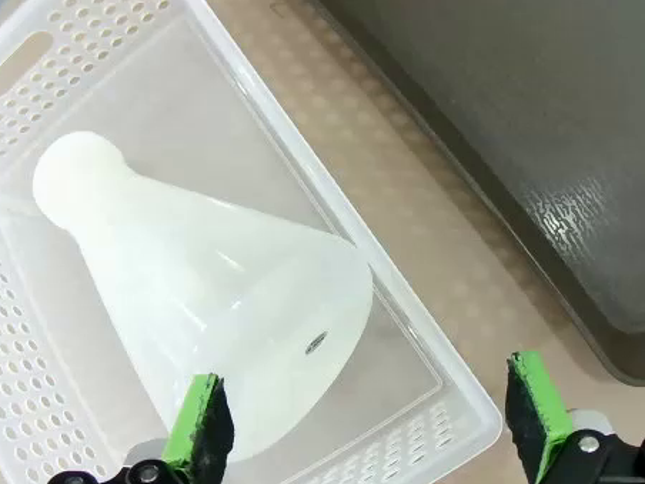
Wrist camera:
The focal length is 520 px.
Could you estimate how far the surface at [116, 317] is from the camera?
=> 20.1 cm
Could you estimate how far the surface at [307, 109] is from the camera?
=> 26.6 cm
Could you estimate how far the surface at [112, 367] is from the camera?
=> 27.2 cm
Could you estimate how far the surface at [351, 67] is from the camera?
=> 26.3 cm
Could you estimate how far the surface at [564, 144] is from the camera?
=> 23.6 cm
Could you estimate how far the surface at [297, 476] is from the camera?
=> 24.8 cm
